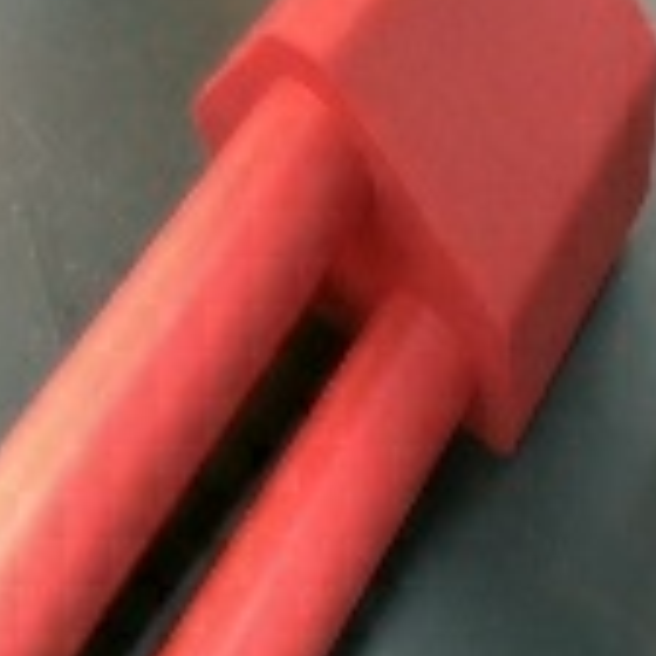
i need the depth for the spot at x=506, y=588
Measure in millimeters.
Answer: Approximately 121 mm.
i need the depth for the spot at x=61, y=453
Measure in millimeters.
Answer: Approximately 93 mm.
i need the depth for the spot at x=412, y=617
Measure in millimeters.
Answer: Approximately 122 mm.
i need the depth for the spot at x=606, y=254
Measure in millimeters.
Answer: Approximately 127 mm.
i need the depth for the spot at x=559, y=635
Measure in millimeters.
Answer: Approximately 117 mm.
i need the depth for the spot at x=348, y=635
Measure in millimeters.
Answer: Approximately 122 mm.
